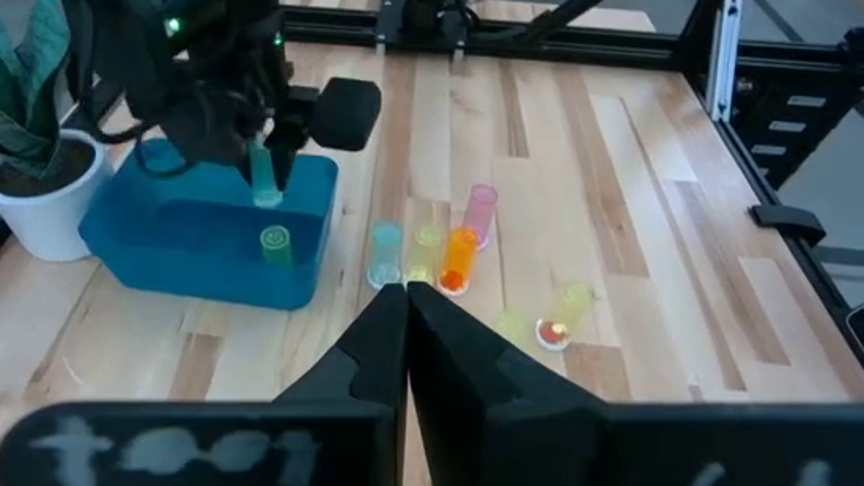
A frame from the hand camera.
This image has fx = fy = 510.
the teal-blue basket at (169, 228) sideways distance from gripper ... Left by 190 millimetres.
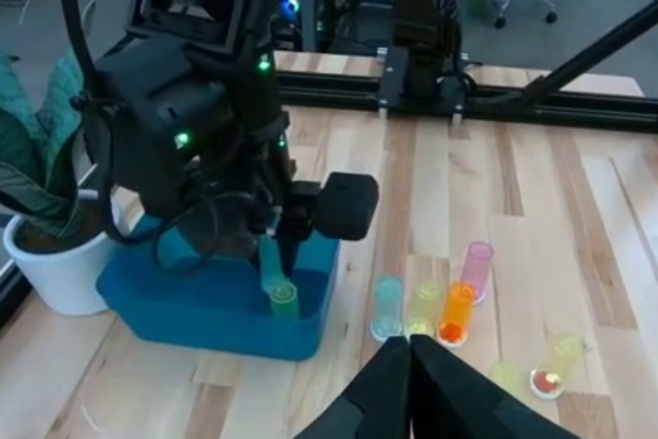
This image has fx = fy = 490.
the green plant sideways distance from gripper ... Left by 269 millimetres.
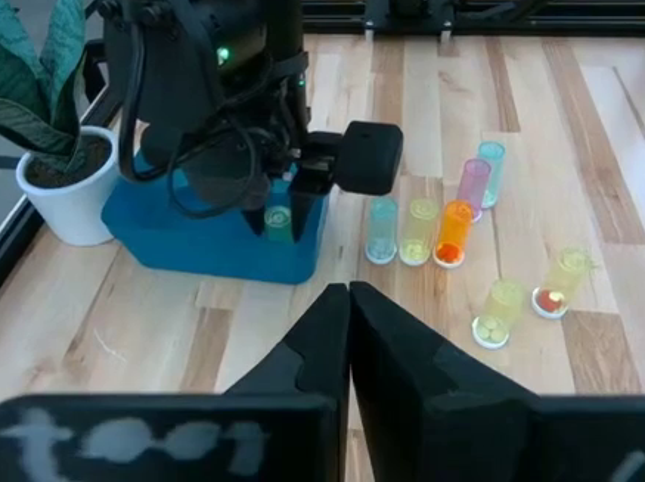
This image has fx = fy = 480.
the green plant sideways distance from gripper ... Left by 231 millimetres.
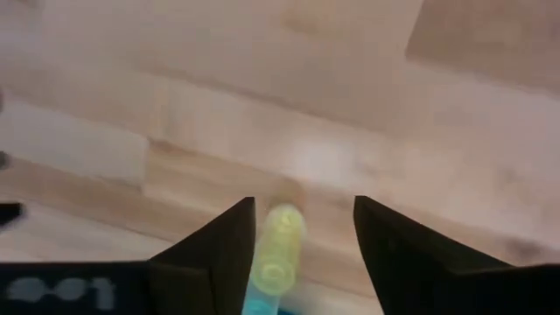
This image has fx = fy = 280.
the pale yellow-green pill bottle sideways distance from gripper ... Left by 14 millimetres.
